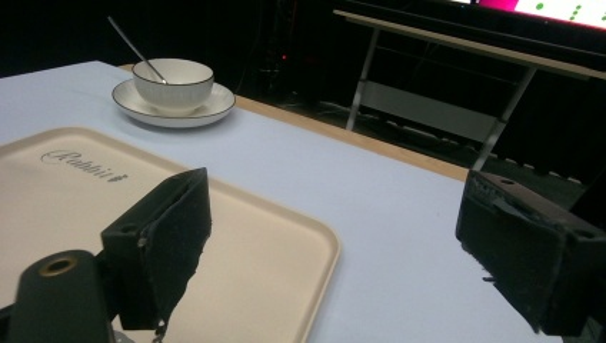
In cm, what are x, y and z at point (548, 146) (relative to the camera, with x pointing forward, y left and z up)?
(192.6, -153.5, 15.4)

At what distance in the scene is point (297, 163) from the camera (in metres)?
0.436

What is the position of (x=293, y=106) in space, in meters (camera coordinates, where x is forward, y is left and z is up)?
(2.156, 0.061, 0.448)

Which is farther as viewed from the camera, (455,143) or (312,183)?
(455,143)

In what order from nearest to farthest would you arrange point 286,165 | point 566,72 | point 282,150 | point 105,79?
point 286,165 < point 282,150 < point 105,79 < point 566,72

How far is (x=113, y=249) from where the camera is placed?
6.5 cm

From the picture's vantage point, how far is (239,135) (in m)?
0.477

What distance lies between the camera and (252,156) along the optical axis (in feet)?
1.417

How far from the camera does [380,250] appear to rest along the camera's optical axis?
32.2 cm

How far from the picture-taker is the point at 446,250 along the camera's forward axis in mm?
338

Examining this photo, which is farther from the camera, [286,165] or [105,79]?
[105,79]

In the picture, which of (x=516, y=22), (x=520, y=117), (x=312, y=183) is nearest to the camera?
(x=312, y=183)

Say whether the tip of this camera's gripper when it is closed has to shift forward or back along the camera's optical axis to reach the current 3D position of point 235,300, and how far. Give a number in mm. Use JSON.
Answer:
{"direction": "forward", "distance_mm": 132}

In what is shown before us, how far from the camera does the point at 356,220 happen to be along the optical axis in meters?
0.356

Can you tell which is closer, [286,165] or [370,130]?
[286,165]

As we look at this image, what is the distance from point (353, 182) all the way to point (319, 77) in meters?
1.786

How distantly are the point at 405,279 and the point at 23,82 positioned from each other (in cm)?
63.1

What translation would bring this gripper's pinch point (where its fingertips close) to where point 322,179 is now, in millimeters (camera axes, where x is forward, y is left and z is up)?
(302, -17, -4)

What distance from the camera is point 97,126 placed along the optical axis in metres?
0.427

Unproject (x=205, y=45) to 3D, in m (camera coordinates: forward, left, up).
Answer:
(1.891, 0.595, 0.771)

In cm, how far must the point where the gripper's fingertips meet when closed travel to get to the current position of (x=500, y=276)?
5.8

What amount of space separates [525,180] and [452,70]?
0.817 m

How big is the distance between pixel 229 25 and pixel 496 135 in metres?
1.601

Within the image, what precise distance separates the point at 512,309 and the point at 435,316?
8.2 cm

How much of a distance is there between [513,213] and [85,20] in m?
1.384

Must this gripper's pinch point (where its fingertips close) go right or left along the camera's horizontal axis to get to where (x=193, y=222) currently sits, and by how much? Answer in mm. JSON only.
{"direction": "left", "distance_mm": 39}

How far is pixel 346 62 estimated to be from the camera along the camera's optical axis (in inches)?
80.17
